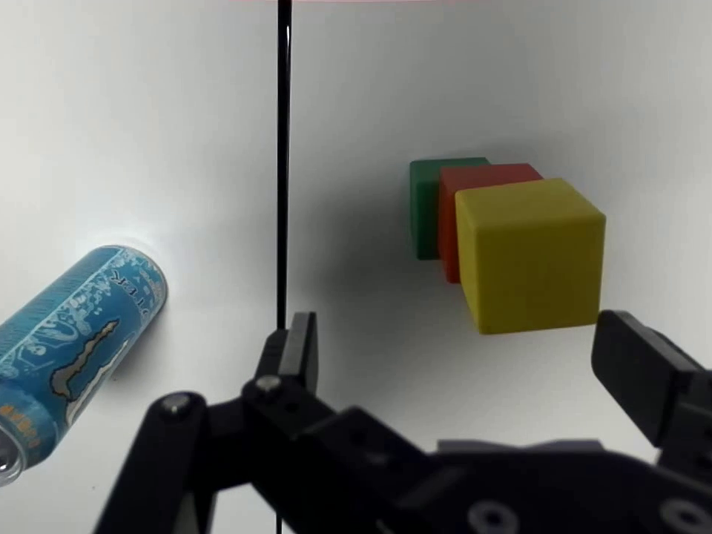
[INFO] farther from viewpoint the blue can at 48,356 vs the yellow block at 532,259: the blue can
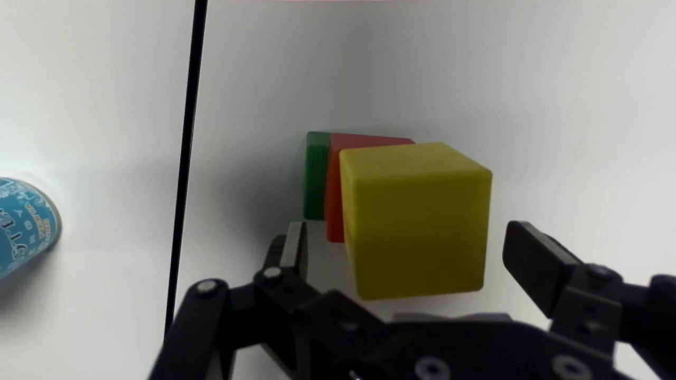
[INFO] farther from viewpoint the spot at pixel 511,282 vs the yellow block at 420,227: the spot at pixel 511,282
